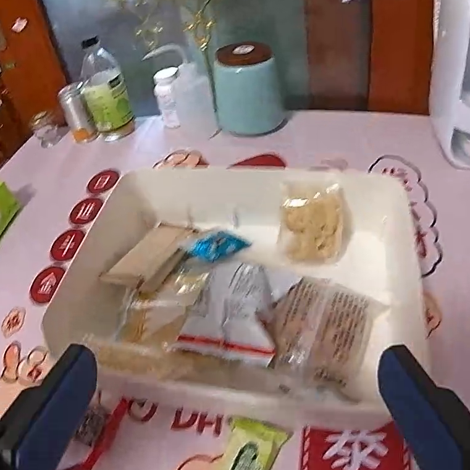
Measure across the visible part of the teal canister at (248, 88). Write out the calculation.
True size: about 10.1 cm
Endpoints: (215, 95), (279, 82)
Size in the image = sqrt((279 - 215)^2 + (95 - 82)^2) = 65 px
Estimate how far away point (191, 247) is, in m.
0.398
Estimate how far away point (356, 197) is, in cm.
39.1
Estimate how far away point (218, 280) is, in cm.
33.0
